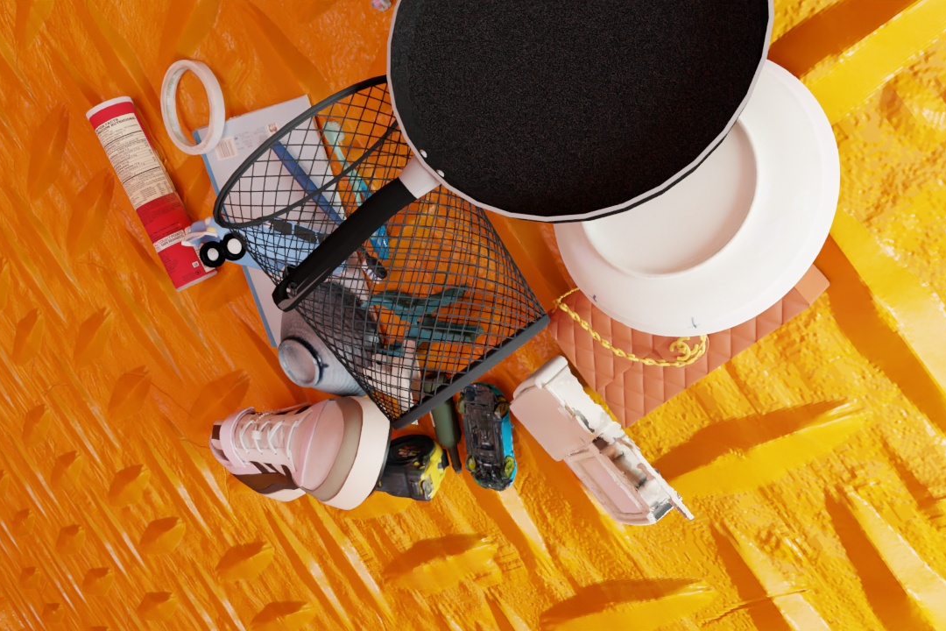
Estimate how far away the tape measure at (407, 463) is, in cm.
79.4
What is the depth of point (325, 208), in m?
0.74
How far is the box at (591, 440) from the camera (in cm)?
59.6
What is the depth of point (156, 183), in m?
0.88
